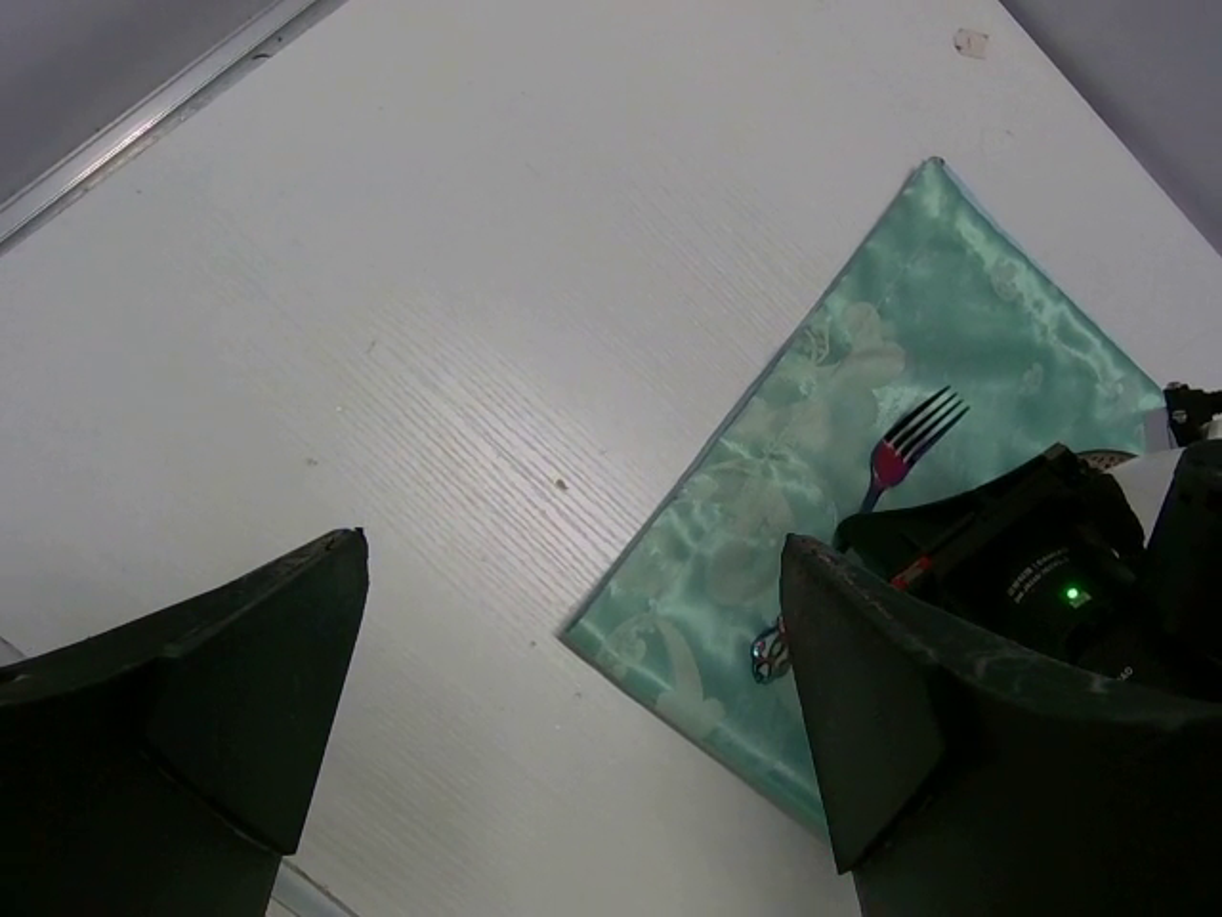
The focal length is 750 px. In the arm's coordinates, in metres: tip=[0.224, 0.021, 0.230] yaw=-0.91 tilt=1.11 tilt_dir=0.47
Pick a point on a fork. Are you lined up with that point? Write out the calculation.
Fork: at (898, 449)
Where the gripper would land if it went straight down: (425, 585)
Offset right in the image ≈ 0.270 m
Offset up in the image ≈ 0.082 m
Image right, in the arm's axes = (cos(yaw), sin(yaw)) = (cos(-0.91), sin(-0.91)) = (0.614, -0.790)
Image up, in the arm's axes = (-sin(yaw), cos(yaw)) = (0.790, 0.614)
Move = offset right × image right + offset up × image up = 0.270 × (0.614, -0.790) + 0.082 × (0.790, 0.614) = (0.231, -0.163) m
Goal = tip + move = (0.224, 0.021) + (0.231, -0.163) = (0.455, -0.142) m
Distance to move = √(0.231² + (-0.163)²) = 0.283 m
Lined up (within 0.02 m)? 0.283 ≥ 0.02, so no
